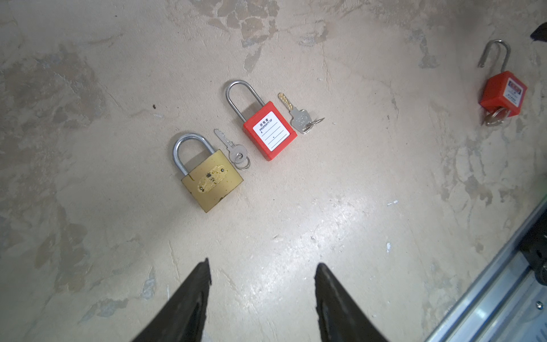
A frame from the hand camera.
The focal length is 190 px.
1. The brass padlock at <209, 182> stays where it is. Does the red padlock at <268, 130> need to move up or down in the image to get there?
Down
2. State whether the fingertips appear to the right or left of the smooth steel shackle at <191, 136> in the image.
Right
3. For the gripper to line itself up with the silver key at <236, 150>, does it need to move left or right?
Left
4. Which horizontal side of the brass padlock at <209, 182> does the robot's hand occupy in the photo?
Right
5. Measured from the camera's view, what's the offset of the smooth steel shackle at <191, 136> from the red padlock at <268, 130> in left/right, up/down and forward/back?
Left by 78 millimeters, down by 7 millimeters, back by 5 millimeters
